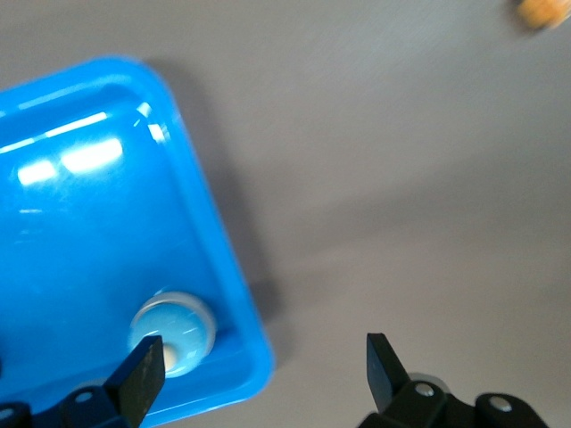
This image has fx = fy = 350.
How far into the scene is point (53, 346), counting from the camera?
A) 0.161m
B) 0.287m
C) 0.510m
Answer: B) 0.287m
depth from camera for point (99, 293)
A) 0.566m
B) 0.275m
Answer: B) 0.275m
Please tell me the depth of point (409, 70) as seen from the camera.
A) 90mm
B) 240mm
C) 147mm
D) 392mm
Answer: B) 240mm
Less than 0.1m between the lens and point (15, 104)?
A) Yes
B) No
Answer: B) No
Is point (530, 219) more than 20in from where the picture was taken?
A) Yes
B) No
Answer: B) No
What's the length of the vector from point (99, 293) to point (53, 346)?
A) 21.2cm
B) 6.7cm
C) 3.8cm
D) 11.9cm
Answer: B) 6.7cm
